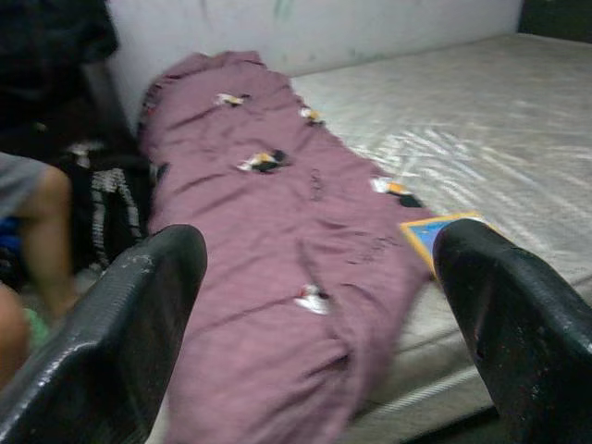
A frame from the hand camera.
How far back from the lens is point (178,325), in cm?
9 cm
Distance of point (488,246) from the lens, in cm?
8 cm
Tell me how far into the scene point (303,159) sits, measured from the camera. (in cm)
87 cm
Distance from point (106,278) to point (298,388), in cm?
37 cm
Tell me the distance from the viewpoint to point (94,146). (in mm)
1117 mm
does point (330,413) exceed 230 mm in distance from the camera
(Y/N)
Y
